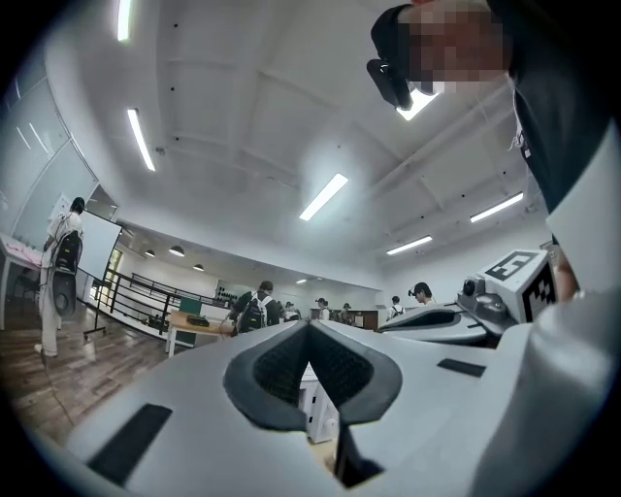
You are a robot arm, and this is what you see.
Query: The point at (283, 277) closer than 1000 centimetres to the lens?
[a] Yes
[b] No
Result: a
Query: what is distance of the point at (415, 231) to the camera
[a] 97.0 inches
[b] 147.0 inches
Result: b
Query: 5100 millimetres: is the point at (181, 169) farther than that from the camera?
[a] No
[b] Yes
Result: a
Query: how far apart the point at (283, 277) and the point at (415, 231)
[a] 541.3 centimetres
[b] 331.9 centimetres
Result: a
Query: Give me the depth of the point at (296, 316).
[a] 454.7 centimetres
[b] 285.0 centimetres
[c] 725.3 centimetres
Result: b
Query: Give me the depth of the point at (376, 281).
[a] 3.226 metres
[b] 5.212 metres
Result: b
